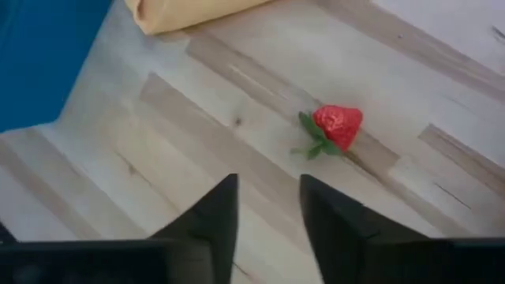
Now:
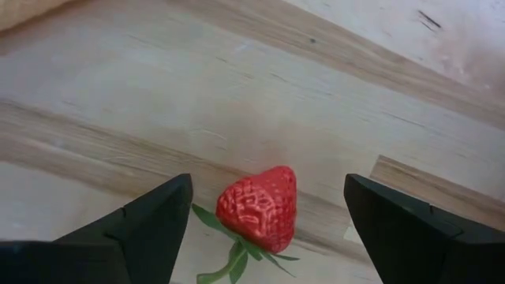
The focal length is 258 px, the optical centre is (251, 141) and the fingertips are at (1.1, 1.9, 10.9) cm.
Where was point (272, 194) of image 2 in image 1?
[344, 114]
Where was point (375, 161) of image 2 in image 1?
[425, 127]
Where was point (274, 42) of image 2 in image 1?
[373, 35]
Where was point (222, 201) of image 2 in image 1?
[316, 112]
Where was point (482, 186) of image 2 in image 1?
out of view
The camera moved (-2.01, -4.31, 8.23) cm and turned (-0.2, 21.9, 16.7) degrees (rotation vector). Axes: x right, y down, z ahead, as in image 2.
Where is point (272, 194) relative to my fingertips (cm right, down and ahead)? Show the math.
Match in image 1: (344, 114)
Lens distortion: small
Without the rotation = (344, 114) rotated by (0.2, -21.9, -16.7) degrees = (232, 104)
Disparity in y = 104 − 194 = -90 px
Pixels from centre = 104 − 141 = -37 px
Depth = (focal length × move down − pixels from centre × move ahead) ÷ disparity = (258 × (-4.31) − (-37) × 8.23) ÷ (-90) = (-1111.98 − (-304.51)) ÷ (-90) = -807.47 ÷ (-90) = 9.0 cm
Right of the camera = (x − centre x) × depth ÷ focal length = (272 − 251) × 9.0 ÷ 258 = 0.7 cm
Down from the camera = (y − centre y) × depth ÷ focal length = (194 − 141) × 9.0 ÷ 258 = 1.8 cm
From the fingertips = (right, down, depth) − fingertips = (0.7, 1.8, 9.0) − (1.1, 1.9, 10.9) = (-0.4, -0.1, -1.9) cm
Is that point where the fingertips would close? yes
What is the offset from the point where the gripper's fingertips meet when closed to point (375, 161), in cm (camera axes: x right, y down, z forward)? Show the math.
Match in image 1: (425, 127)
Lens distortion: small
Without the rotation = (425, 127) rotated by (0.2, -21.9, -16.7) degrees = (298, 99)
Disparity in x = 298 − 375 = -77 px
Pixels from centre = 298 − 251 = 47 px
Depth = (focal length × move right − pixels from centre × move ahead) ÷ disparity = (258 × (-2.01) − 47 × 8.23) ÷ (-77) = (-518.58 − 386.81) ÷ (-77) = -905.39 ÷ (-77) = 11.8 cm
Right of the camera = (x − centre x) × depth ÷ focal length = (375 − 251) × 11.8 ÷ 258 = 5.7 cm
Down from the camera = (y − centre y) × depth ÷ focal length = (161 − 141) × 11.8 ÷ 258 = 0.9 cm
From the fingertips = (right, down, depth) − fingertips = (5.7, 0.9, 11.8) − (1.1, 1.9, 10.9) = (4.6, -1.0, 0.9) cm
Is that point where the fingertips would close? maybe
